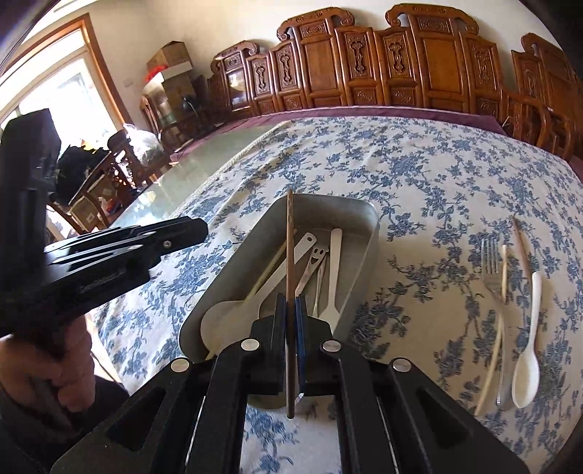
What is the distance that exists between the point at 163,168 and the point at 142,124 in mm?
625

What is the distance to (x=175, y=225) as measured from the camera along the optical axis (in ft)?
0.459

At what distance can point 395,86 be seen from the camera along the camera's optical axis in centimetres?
86.9

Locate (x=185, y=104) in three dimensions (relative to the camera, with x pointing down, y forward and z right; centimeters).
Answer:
(-112.2, 137.6, -83.1)

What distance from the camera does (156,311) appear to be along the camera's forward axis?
0.266 m

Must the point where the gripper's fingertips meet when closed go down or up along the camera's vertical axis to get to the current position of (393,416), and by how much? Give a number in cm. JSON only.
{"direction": "down", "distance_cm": 1.9}

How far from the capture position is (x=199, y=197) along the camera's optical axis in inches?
18.05

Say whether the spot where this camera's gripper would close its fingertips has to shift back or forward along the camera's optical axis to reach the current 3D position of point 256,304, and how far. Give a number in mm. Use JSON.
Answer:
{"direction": "forward", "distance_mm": 86}

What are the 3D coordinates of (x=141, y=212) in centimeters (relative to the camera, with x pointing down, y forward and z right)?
(-9.7, 54.3, -43.2)

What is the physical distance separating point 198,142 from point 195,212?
1.214 m

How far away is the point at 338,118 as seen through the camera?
1.917 ft

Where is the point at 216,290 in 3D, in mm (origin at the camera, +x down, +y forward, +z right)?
(42, 203, -70)

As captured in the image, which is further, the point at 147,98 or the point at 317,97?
the point at 147,98

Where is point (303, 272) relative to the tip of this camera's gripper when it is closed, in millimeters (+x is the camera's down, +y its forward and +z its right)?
(-8, 110, 13)

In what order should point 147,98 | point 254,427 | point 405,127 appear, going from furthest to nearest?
point 147,98
point 405,127
point 254,427

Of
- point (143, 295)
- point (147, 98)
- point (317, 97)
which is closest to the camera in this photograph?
point (143, 295)

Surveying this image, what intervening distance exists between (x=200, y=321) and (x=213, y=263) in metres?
0.122

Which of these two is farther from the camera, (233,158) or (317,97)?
(317,97)

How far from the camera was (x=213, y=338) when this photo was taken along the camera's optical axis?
0.180m

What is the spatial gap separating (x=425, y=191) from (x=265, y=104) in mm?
1470

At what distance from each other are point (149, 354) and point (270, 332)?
0.236 metres

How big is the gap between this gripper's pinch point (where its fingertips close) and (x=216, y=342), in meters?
0.096

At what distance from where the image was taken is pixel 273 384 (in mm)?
63

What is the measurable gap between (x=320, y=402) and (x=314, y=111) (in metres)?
1.334

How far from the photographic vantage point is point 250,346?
3.00 inches

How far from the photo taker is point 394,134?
1.407 feet

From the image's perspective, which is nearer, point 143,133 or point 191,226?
point 191,226
